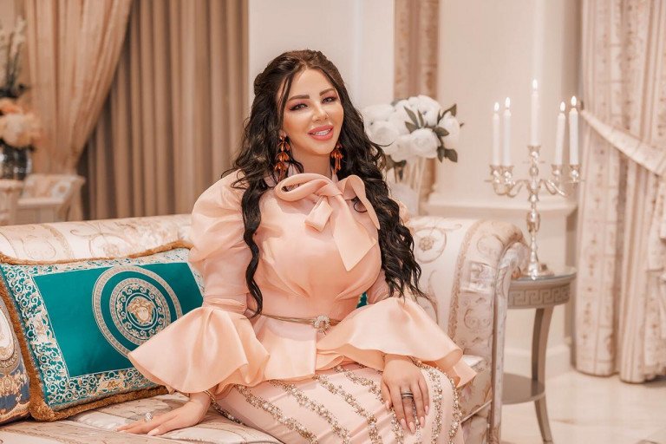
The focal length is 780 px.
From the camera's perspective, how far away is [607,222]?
3.61 metres

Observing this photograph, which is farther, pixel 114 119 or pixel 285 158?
pixel 114 119

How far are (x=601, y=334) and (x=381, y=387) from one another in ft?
7.72

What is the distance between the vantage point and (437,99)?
3859 millimetres

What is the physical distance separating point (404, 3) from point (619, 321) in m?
1.85

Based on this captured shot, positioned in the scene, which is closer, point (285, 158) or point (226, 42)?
point (285, 158)

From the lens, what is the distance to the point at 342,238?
5.80 ft

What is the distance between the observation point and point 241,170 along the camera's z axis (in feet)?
5.96

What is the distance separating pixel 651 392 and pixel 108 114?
259 centimetres

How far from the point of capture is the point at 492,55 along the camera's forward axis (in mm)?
3621

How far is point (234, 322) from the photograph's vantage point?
1683 mm

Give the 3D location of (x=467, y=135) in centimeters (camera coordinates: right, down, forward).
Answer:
(65, -41, 372)

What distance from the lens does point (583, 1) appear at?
359cm

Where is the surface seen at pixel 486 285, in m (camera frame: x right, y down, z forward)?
(0.43, 0.18, 2.20)

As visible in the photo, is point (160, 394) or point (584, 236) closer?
point (160, 394)

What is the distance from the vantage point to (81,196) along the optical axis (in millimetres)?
2752

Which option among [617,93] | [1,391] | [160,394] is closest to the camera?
[1,391]

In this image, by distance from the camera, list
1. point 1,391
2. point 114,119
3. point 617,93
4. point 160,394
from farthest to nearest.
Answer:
1. point 617,93
2. point 114,119
3. point 160,394
4. point 1,391

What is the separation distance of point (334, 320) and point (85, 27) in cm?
154

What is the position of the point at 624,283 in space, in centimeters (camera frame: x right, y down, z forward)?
(136, 28, 360)

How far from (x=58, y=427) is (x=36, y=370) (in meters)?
0.15

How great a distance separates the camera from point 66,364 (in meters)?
1.72

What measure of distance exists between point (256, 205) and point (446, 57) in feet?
7.47
